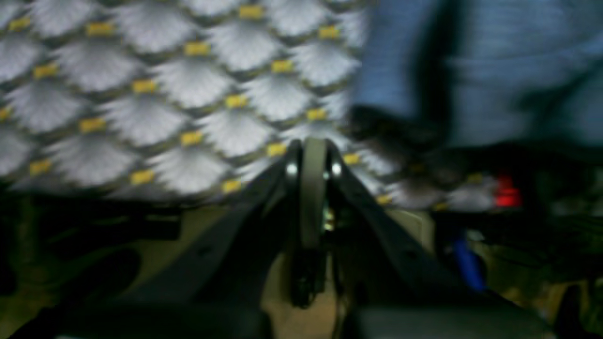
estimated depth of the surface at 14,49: 0.100 m.
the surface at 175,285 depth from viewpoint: 0.052 m.
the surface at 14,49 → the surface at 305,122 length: 0.122 m.
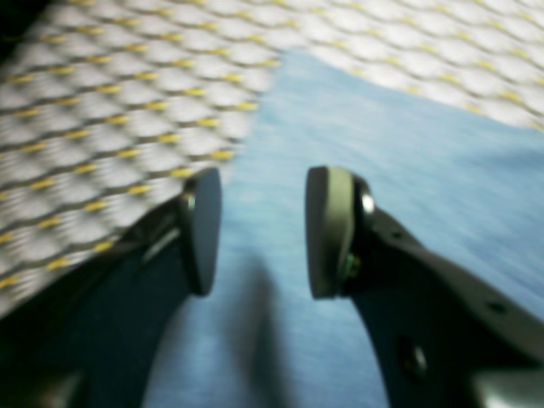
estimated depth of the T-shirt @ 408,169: 0.190 m.
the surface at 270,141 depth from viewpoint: 0.200 m.
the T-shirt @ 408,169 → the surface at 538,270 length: 0.087 m.
